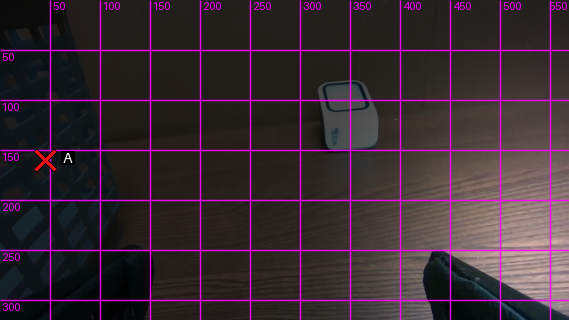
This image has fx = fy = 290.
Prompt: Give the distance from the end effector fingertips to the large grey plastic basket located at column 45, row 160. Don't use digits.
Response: Twenty-three centimetres

